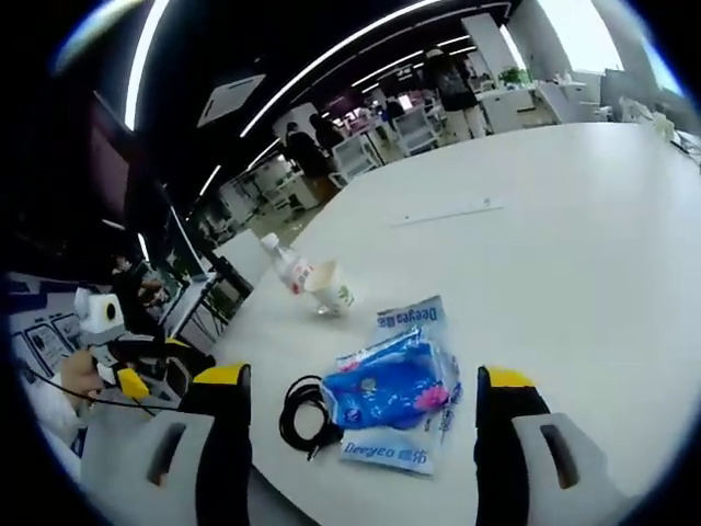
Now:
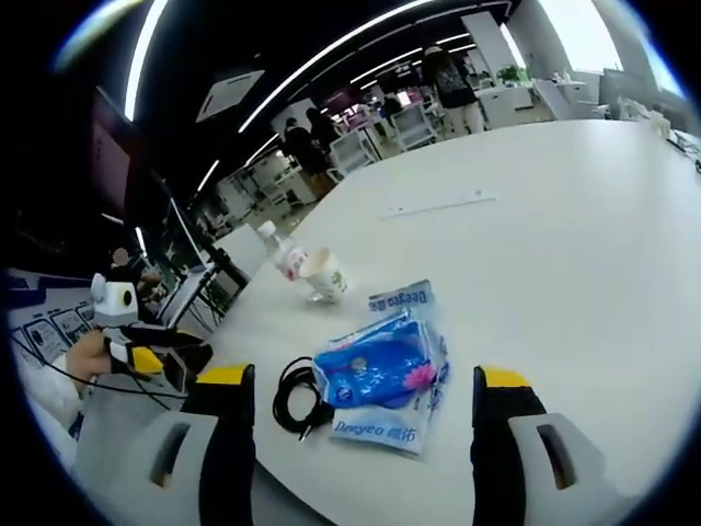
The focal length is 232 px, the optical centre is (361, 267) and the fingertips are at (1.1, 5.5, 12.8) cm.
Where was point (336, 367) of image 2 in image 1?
[345, 388]
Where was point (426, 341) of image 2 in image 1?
[438, 362]
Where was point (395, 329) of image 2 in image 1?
[406, 348]
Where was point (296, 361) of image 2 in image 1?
[302, 378]
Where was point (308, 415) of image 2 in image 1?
[316, 435]
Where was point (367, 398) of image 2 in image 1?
[377, 419]
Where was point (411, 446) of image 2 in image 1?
[422, 468]
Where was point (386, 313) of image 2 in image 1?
[395, 331]
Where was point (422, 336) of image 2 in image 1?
[434, 357]
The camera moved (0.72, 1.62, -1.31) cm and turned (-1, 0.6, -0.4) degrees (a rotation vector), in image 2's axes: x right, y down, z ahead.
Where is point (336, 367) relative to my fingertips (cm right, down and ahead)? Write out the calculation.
In image 1: (345, 388)
Lens distortion: too large to triangulate
Estimated depth ~ 25.5 cm
Right of the camera ~ -3.0 cm
Down from the camera ~ 11.9 cm
From the fingertips = (right, down, depth) - fingertips = (-3.0, 11.9, 25.5) - (1.1, 5.5, 12.8) = (-4.1, 6.4, 12.7) cm
If I closed now, would that point be between the fingertips? no
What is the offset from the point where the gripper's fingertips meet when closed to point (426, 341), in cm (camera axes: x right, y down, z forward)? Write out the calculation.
In image 1: (438, 362)
Lens distortion: too large to triangulate
Estimated depth ~ 22.4 cm
Right of the camera ~ 6.7 cm
Down from the camera ~ 7.6 cm
From the fingertips = (right, down, depth) - fingertips = (6.7, 7.6, 22.4) - (1.1, 5.5, 12.8) = (5.6, 2.1, 9.6) cm
If I closed now, would that point be between the fingertips? no
